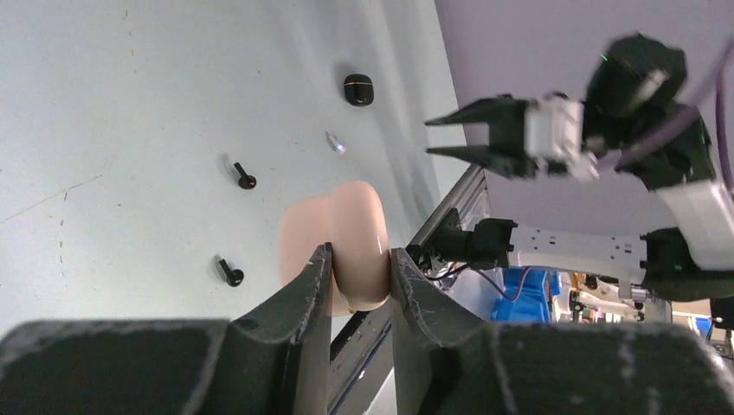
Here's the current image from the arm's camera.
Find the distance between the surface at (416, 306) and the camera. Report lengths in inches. ~3.4 inches
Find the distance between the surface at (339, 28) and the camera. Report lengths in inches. ~20.6 inches
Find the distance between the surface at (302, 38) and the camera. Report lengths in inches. ~18.3 inches
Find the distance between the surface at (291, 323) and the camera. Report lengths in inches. ~3.0 inches
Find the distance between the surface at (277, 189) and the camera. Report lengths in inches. ~16.9 inches
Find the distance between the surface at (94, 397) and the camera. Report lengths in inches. ~1.2 inches
